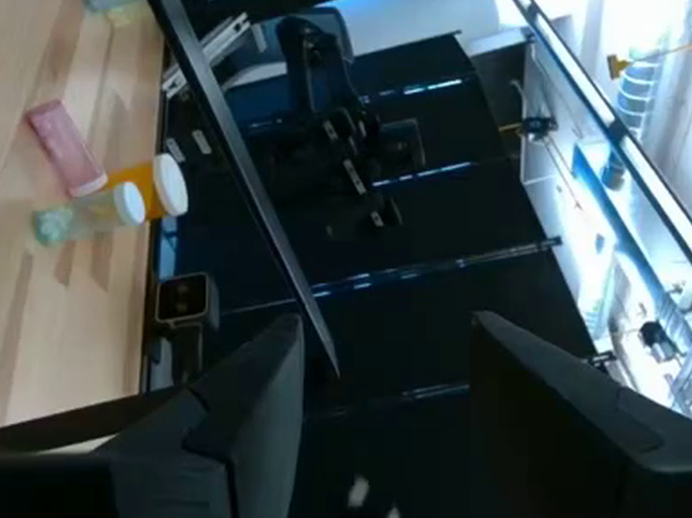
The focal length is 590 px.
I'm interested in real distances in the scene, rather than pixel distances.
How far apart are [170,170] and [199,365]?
0.15 metres

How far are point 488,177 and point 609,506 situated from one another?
286.5 cm

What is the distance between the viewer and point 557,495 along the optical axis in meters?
0.07

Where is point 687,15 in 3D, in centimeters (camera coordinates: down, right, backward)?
(-143.5, 200.3, -341.1)

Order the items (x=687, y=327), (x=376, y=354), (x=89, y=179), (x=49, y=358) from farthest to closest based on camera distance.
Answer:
1. (x=687, y=327)
2. (x=376, y=354)
3. (x=89, y=179)
4. (x=49, y=358)

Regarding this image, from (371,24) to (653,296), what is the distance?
2258mm

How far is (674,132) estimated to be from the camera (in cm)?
337.4

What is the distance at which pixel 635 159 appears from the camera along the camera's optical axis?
3.00 meters

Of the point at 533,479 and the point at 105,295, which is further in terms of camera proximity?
the point at 105,295

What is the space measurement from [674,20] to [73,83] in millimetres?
3876

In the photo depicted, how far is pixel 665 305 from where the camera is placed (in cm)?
318.9

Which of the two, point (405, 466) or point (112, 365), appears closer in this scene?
point (112, 365)

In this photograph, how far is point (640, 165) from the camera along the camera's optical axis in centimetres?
297.4

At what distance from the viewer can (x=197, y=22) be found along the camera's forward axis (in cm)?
72.9

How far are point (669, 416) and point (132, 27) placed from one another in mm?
681

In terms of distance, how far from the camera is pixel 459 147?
9.715 feet

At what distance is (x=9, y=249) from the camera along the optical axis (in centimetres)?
32.5

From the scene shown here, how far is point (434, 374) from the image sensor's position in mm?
2349

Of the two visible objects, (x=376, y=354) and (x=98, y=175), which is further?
(x=376, y=354)

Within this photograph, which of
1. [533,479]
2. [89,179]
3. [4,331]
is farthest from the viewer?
[89,179]

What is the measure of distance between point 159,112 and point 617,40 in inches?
140.42

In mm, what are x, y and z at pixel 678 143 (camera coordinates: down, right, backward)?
(-660, 1888, -3335)

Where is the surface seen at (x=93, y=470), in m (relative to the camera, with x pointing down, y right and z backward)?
(0.013, -0.015, -0.035)
